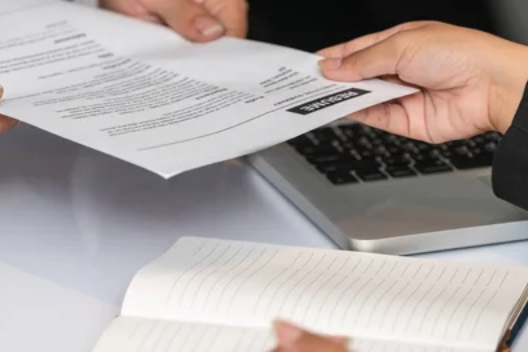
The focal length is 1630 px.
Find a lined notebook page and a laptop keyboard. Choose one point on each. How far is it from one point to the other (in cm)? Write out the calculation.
Lined notebook page: pixel (327, 294), depth: about 75.7 cm
Laptop keyboard: pixel (388, 154), depth: about 95.0 cm
Offset across the image: about 7.7 cm
Depth offset = 95.0 - 75.7 = 19.3 cm
Total distance = sqrt(offset across the image^2 + depth offset^2) = sqrt(7.7^2 + 19.3^2) = 20.8 cm
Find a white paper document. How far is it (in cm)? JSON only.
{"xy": [116, 75], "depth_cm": 90.8}
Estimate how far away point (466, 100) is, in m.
0.894
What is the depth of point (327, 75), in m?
0.886
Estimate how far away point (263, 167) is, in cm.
95.4
